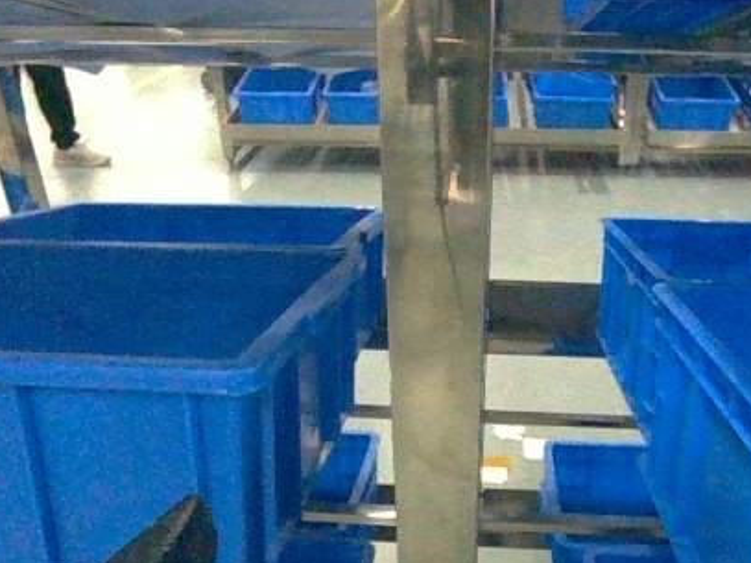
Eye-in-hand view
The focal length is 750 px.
(1) Exercise: find the lateral displacement from the fingertips to the blue tray at [52, 392].
Solution: Left 24.2 centimetres.
(2) How much approach distance remains between the fingertips and the blue tray at [52, 392]?
Solution: 27.9 centimetres.
